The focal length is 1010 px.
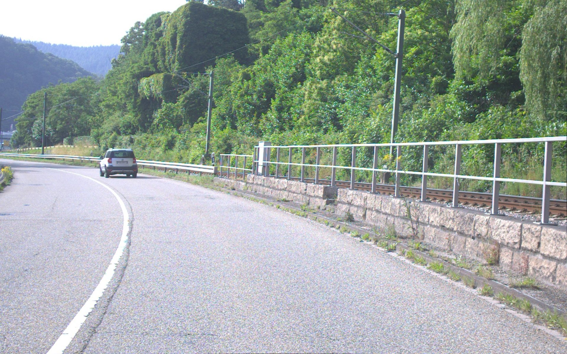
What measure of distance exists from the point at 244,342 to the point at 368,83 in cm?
5135

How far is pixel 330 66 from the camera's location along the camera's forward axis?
214 feet

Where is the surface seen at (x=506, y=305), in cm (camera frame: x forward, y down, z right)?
(1033, 134, 229)

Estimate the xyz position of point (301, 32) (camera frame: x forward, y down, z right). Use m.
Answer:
(78.42, -10.84, 1.50)

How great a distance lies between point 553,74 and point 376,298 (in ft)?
85.1

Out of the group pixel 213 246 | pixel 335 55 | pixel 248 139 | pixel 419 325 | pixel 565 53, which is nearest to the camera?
pixel 419 325

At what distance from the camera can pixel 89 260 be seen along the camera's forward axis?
14.6 metres

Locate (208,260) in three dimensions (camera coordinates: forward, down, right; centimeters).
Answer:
(1472, 125, -107)

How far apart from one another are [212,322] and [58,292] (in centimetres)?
267

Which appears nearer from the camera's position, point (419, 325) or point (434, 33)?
point (419, 325)

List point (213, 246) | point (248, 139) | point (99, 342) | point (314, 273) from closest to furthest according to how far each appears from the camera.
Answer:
point (99, 342), point (314, 273), point (213, 246), point (248, 139)

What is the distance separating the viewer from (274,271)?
1330 centimetres

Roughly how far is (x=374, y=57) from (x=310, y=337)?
169ft

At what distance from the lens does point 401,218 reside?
19.0 m

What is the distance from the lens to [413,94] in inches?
2112

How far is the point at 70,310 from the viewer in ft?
32.9

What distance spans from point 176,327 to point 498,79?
33.7 meters

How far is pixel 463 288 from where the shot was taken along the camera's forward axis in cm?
1163

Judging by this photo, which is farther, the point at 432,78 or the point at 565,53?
the point at 432,78

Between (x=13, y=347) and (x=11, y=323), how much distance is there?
48.4 inches

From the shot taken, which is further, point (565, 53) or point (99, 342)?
point (565, 53)

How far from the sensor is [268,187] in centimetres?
3546

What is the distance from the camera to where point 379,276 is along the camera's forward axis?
41.9ft
